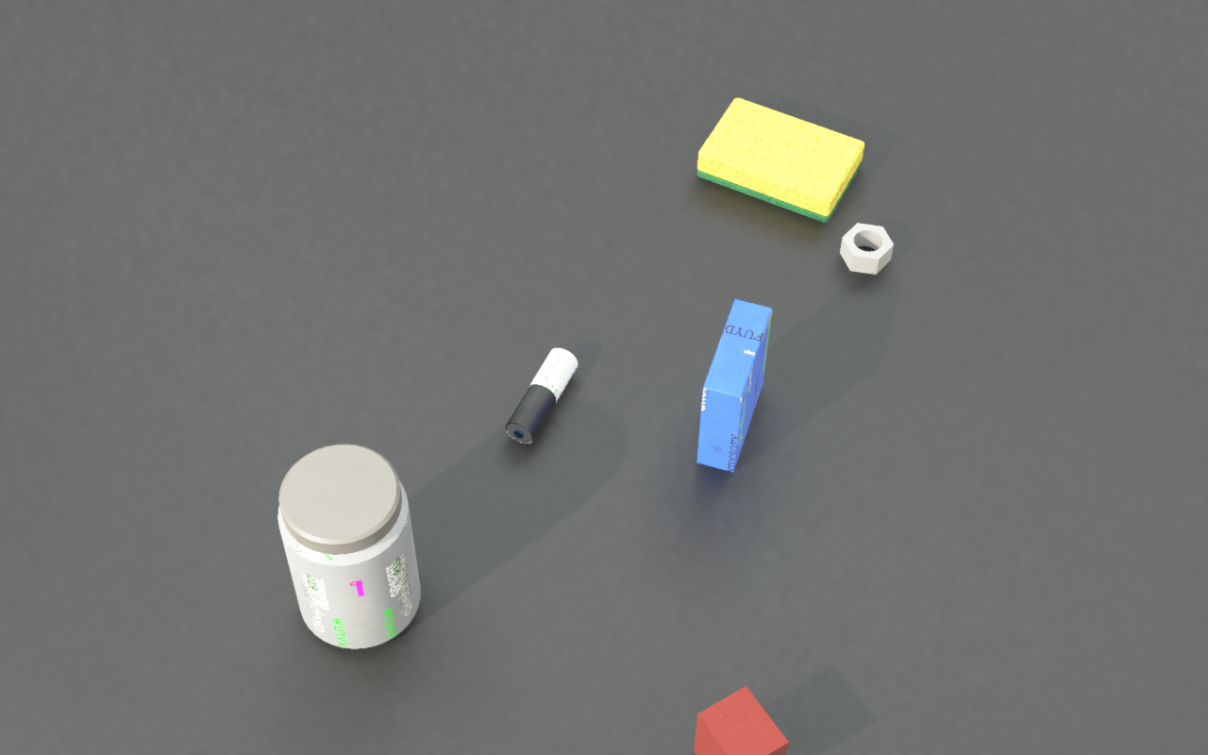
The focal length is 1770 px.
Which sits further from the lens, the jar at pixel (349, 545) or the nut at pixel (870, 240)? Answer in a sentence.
That's the nut.
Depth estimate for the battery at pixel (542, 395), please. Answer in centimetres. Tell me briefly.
Close to 118.6 cm.
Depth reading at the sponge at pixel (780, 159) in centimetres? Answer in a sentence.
The camera is 131.5 cm from the sponge at pixel (780, 159).
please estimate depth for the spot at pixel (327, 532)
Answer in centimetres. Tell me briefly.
Around 99.8 cm.
